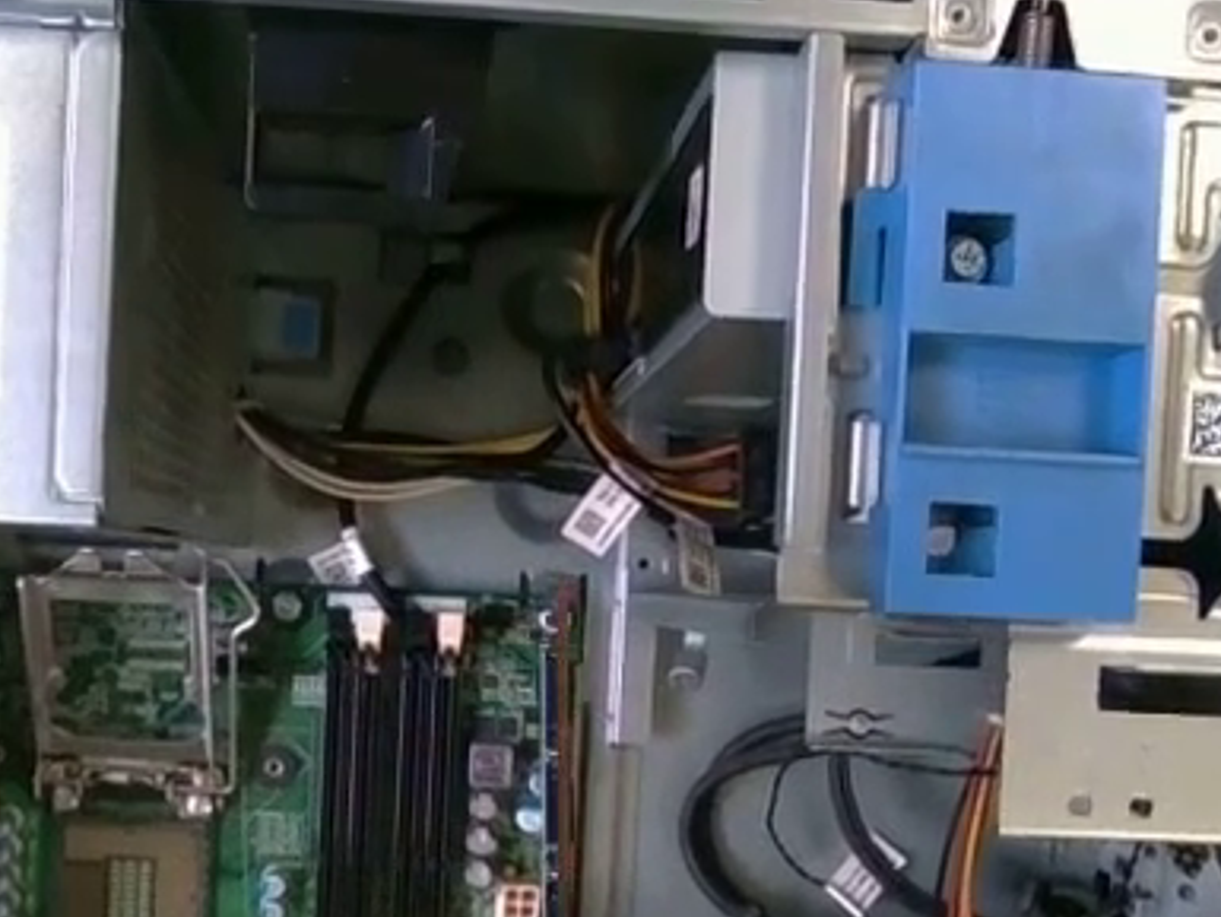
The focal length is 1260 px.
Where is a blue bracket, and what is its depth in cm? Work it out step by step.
Position in the image: (1000, 293)
Edge pixels: (985, 615), (1013, 67)
Apparent size = sqrt((1013 - 985)^2 + (615 - 67)^2) = 549 px
Physical size ≈ 8.1 cm
Depth = focal length * physical size / apparent size = 1260 * 8.1 / 549 = 18.6 cm
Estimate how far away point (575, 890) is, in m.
0.353
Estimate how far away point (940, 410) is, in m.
0.191
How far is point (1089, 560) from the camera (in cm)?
18.7
